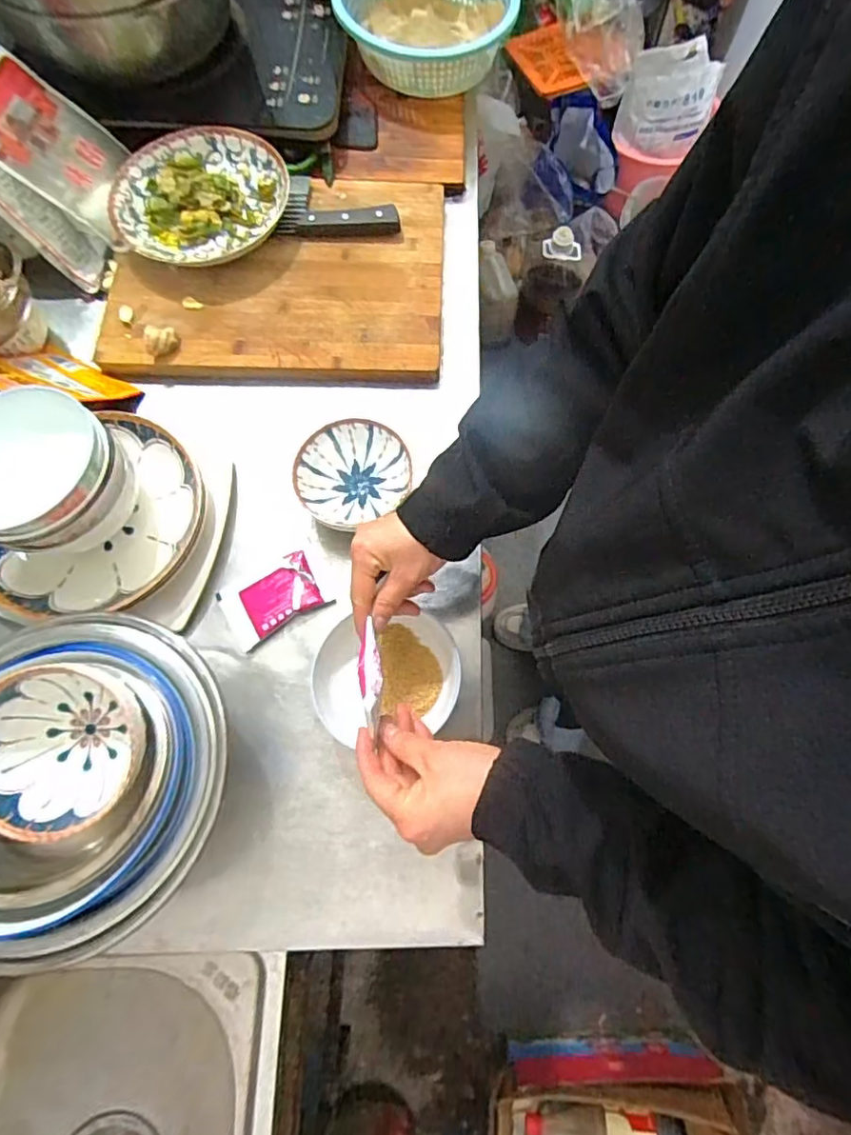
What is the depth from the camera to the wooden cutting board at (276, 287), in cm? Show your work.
Edge pixels: (110, 281), (443, 287)
Real size parallel to the image plane ≈ 39.0 cm
Apparent size = sqrt((443 - 110)^2 + (287 - 281)^2) = 333 px
Focal length ≈ 580 px
Distance from the camera = focal length * real size / apparent size = 580 * 39.0 / 333 = 67.9 cm
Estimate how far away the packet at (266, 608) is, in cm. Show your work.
Edge pixels: (229, 628), (314, 575)
Real size parallel to the image plane ≈ 9.5 cm
Apparent size = sqrt((314 - 229)^2 + (628 - 575)^2) = 100 px
Distance from the camera = focal length * real size / apparent size = 580 * 9.5 / 100 = 55.1 cm
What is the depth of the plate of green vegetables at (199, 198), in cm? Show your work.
Edge pixels: (109, 195), (290, 195)
Real size parallel to the image plane ≈ 21.1 cm
Apparent size = 290 - 109 = 181 px
Distance from the camera = focal length * real size / apparent size = 580 * 21.1 / 181 = 67.6 cm
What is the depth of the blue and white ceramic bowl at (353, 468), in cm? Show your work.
Edge pixels: (292, 475), (412, 475)
Real size parallel to the image plane ≈ 12.0 cm
Apparent size = 412 - 292 = 120 px
Distance from the camera = focal length * real size / apparent size = 580 * 12.0 / 120 = 58.0 cm
